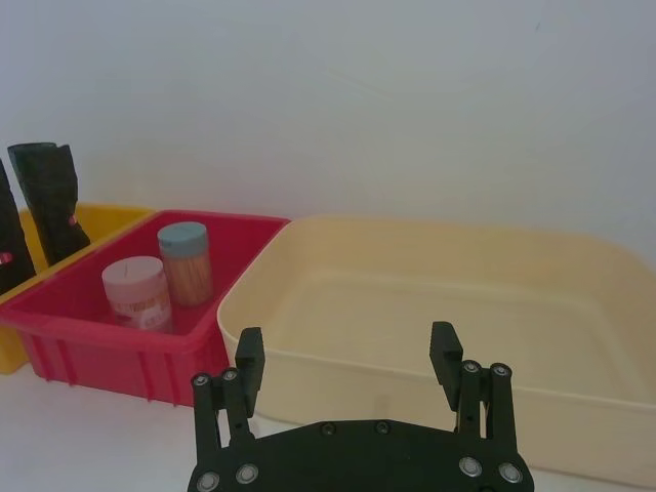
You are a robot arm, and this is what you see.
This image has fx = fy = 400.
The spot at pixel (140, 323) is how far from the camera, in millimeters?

about 365 millimeters

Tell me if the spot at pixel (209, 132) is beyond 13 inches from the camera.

yes

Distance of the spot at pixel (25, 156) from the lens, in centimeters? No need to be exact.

about 39 centimeters

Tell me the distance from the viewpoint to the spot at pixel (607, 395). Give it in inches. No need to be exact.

about 13 inches

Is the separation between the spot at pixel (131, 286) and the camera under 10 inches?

no

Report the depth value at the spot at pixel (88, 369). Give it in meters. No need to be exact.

about 0.33 meters

